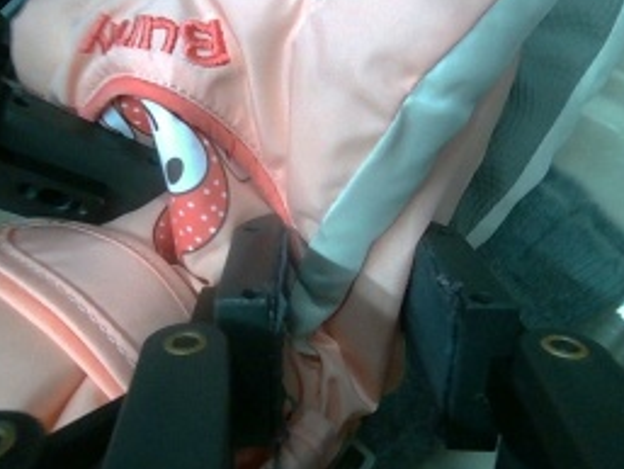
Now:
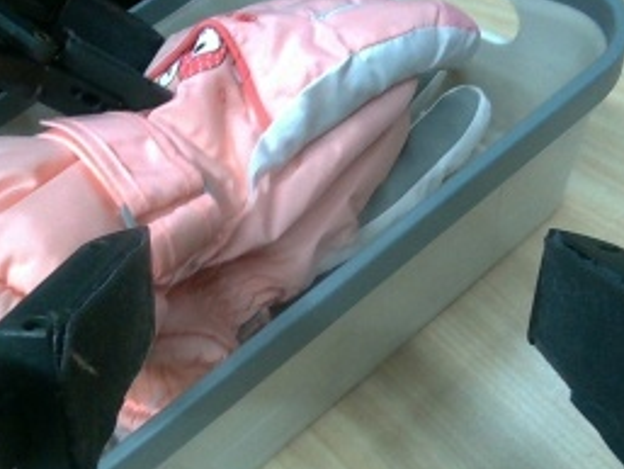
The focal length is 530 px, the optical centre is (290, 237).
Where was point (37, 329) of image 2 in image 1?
on the gripper
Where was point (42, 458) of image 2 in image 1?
on the gripper
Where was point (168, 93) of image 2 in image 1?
moved
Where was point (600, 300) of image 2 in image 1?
on the gripper
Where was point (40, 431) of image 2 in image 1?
on the gripper
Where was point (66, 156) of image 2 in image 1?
out of view
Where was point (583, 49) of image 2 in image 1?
out of view
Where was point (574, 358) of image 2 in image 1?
on the gripper
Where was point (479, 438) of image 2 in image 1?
out of view
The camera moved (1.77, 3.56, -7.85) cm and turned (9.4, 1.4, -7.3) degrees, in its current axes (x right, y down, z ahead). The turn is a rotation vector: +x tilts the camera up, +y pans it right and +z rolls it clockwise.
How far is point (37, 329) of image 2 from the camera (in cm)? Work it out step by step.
Match in image 1: it moves with the camera, so can't triangulate
Depth ≈ 6.4 cm
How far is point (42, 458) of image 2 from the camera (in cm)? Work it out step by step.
Match in image 1: it moves with the camera, so can't triangulate
Depth ≈ 6.5 cm
